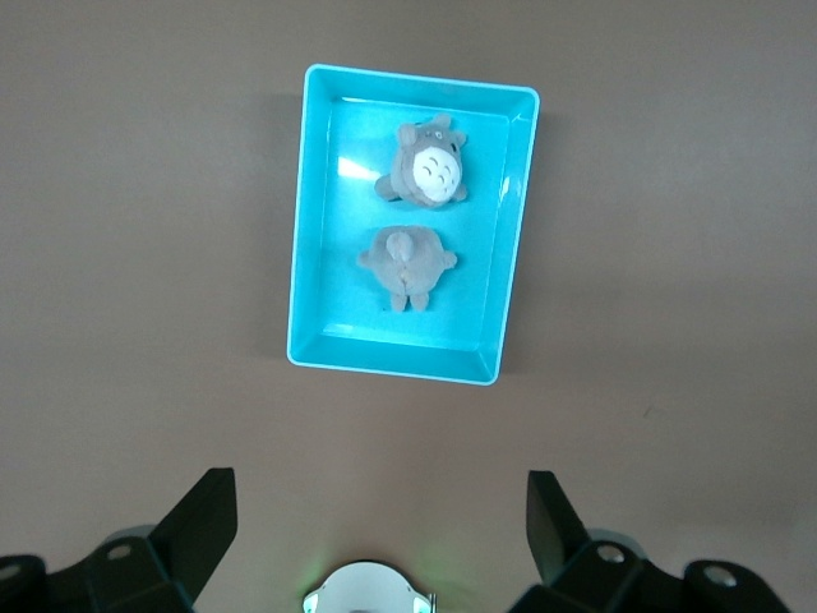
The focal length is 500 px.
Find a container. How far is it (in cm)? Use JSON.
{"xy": [300, 230], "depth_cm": 54.7}
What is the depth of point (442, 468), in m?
0.700
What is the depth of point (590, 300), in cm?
65.0
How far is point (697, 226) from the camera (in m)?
0.630
